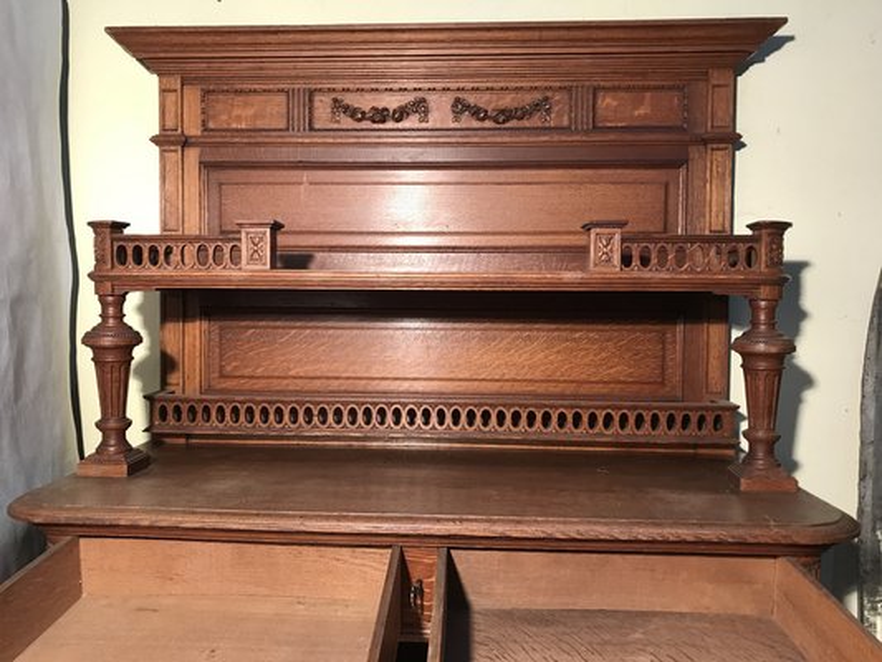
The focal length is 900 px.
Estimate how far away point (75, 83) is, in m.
1.985
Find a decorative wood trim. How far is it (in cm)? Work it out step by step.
Pixel: (445, 43)
Endpoints: (128, 48), (783, 23)
Size in pixels = √((783 - 128)² + (48 - 23)²) = 655 px
True size ≈ 135.5 cm
Distance = focal length · true size / size in pixels = 900 · 135.5 / 655 = 186.2 cm
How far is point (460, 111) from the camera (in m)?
1.899
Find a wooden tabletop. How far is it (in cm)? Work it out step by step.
Pixel: (441, 498)
Endpoints: (10, 505), (851, 518)
Size in pixels = √((851 - 10)² + (518 - 505)²) = 841 px
True size ≈ 143.4 cm
Distance = focal length · true size / size in pixels = 900 · 143.4 / 841 = 153.5 cm
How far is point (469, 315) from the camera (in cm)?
192.0
